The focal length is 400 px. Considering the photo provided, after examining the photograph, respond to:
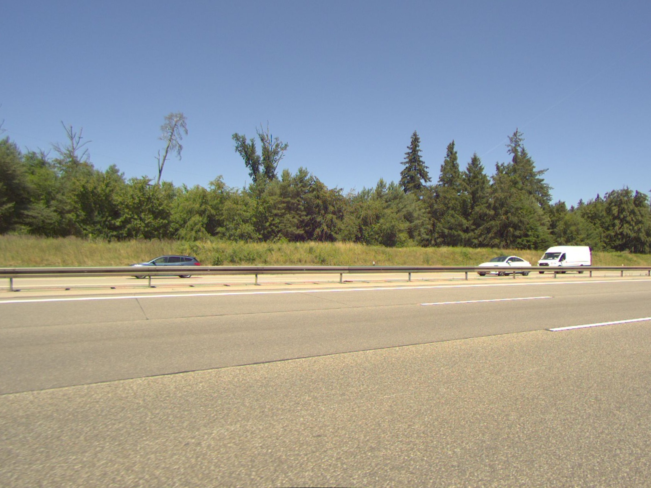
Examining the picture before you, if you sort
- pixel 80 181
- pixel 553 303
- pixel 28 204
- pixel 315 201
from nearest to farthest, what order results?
pixel 553 303 < pixel 80 181 < pixel 28 204 < pixel 315 201

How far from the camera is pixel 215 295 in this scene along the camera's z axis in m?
11.2

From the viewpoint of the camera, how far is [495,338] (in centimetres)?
680

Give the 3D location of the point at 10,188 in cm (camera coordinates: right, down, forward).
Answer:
(-3581, -605, 4493)

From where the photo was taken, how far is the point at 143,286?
13184 mm

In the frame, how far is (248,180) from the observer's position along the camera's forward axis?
64.6 metres

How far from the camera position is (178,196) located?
60334 mm

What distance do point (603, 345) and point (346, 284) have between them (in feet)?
31.6

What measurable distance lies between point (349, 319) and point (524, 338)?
3165 millimetres

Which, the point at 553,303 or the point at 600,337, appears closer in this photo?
the point at 600,337

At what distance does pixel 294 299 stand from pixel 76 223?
133ft

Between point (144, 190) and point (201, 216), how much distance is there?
900 cm

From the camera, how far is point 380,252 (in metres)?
47.4

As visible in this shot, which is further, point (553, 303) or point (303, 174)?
point (303, 174)

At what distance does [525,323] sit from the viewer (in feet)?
26.9

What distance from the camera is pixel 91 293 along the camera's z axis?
438 inches

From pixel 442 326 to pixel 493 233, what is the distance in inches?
2939

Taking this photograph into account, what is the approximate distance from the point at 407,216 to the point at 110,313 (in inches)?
2675

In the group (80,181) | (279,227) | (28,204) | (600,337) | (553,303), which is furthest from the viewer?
(279,227)

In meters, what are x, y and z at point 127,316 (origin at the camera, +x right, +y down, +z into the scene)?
(-3.97, 1.40, 7.94)

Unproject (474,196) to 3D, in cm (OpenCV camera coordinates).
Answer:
(2918, -903, 7938)

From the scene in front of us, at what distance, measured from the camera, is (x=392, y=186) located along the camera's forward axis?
2873 inches

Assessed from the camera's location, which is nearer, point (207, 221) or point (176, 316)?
point (176, 316)
